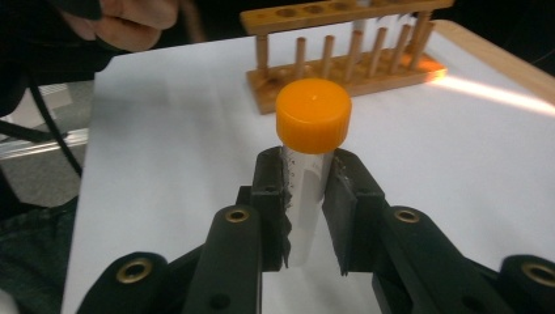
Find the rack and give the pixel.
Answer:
[340,54]

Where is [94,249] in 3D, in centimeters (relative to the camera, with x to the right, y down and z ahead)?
(-13.6, 6.9, 21.1)

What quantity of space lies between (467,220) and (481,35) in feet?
4.567

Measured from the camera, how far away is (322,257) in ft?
0.675

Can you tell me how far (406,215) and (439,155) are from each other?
0.237 metres

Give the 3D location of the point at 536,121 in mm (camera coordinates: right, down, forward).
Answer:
(281, -39, 306)

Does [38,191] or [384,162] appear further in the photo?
[38,191]

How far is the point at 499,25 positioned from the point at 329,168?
1.534 meters

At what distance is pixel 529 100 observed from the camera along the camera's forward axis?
331mm

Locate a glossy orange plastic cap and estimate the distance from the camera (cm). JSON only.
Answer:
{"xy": [312, 117], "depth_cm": 6.1}

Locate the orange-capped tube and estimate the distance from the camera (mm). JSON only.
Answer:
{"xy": [310, 157], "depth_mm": 72}

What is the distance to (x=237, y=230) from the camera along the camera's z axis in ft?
0.212

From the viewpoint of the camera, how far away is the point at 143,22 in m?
0.172

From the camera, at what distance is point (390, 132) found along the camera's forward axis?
294 millimetres

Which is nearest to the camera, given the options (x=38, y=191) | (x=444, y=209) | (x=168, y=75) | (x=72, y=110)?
(x=444, y=209)

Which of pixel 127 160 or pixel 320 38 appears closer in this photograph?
pixel 127 160

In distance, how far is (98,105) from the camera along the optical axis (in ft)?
1.069

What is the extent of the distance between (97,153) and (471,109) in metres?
0.401

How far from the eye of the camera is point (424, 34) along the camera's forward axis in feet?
1.042

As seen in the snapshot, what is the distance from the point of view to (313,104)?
0.210ft
